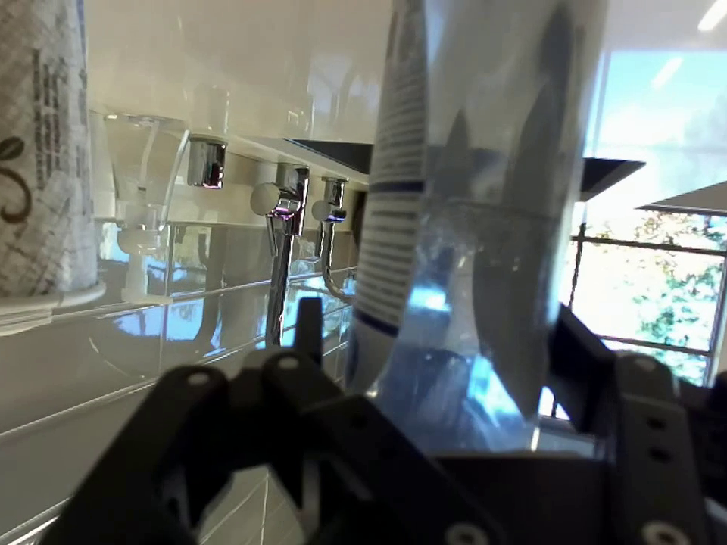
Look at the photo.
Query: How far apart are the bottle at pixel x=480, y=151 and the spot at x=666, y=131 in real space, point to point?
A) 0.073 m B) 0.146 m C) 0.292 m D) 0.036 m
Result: C)
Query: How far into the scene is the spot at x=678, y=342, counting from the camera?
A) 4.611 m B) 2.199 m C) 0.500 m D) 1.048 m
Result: A)
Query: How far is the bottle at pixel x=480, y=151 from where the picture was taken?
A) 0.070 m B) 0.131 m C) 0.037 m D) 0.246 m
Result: B)
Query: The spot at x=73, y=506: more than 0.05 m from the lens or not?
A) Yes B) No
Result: A)
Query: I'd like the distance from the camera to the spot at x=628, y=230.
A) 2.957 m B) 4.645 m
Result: B)
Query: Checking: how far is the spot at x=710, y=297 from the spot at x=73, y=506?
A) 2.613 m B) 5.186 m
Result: B)
